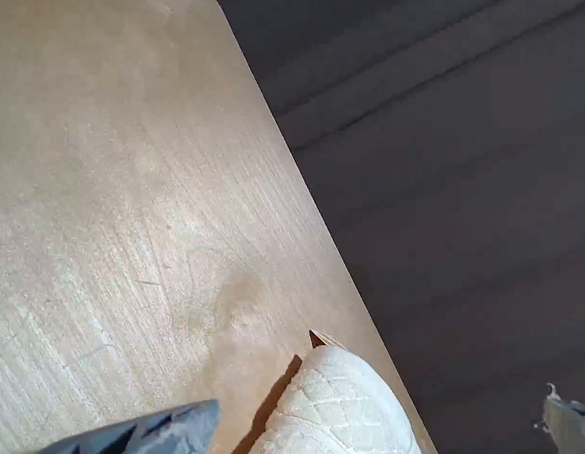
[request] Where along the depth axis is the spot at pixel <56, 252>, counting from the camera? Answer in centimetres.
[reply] 22.0 centimetres.
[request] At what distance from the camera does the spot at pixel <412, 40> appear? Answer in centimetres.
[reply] 89.2 centimetres.
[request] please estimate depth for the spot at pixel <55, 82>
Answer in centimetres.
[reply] 25.9 centimetres.
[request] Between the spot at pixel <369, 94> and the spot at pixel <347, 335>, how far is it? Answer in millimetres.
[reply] 654 millimetres.
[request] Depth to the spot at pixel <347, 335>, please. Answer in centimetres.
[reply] 41.6 centimetres.
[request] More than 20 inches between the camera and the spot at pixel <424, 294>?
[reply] Yep.
